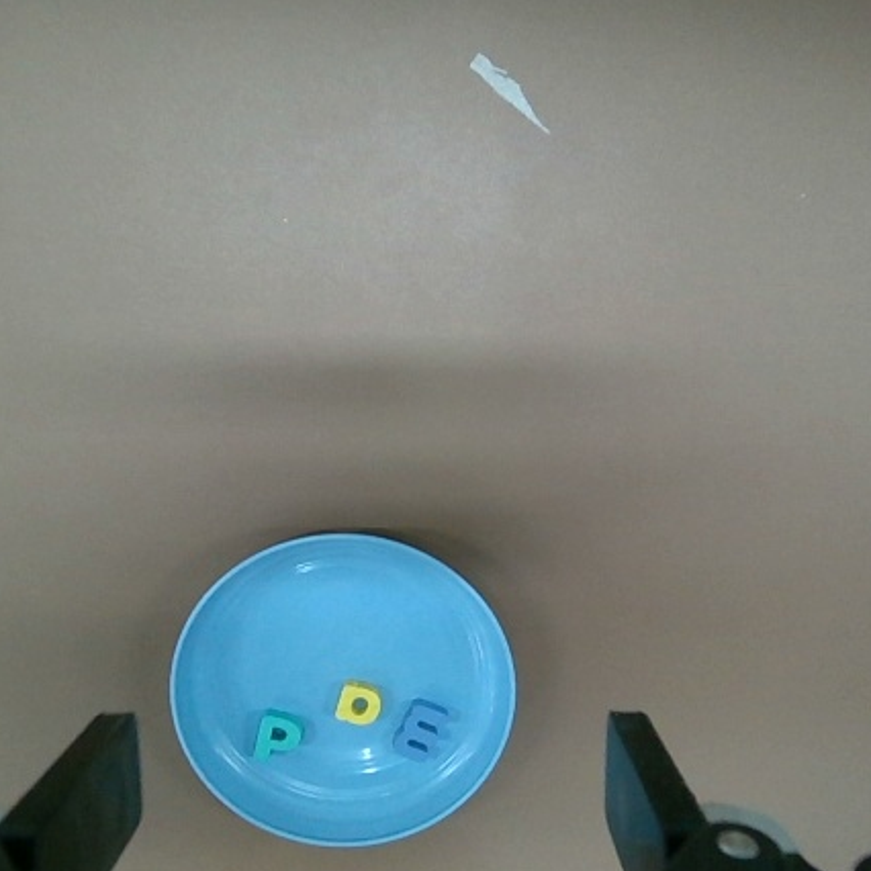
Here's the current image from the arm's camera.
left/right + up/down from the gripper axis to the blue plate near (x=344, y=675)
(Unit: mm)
Move 38 mm to the left and 111 mm down.
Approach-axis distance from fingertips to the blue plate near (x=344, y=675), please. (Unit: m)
Something like 0.300 m.
